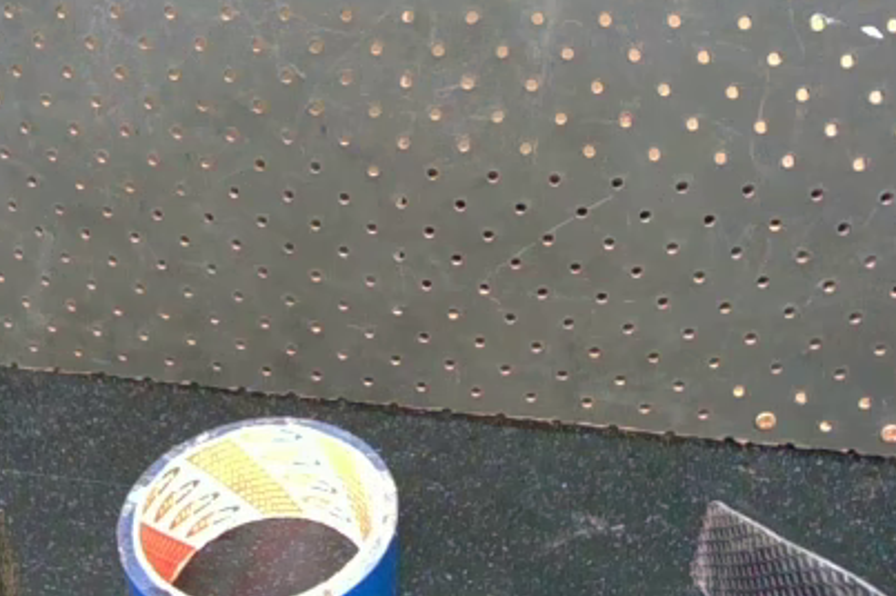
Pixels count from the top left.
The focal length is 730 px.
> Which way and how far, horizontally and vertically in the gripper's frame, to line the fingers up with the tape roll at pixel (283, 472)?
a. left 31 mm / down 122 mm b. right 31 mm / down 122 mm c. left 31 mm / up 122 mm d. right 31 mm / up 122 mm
a.
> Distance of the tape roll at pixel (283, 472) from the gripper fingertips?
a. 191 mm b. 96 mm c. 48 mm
a.
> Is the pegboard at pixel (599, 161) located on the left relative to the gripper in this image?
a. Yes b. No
b.
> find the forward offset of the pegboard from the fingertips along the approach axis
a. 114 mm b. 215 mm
b.
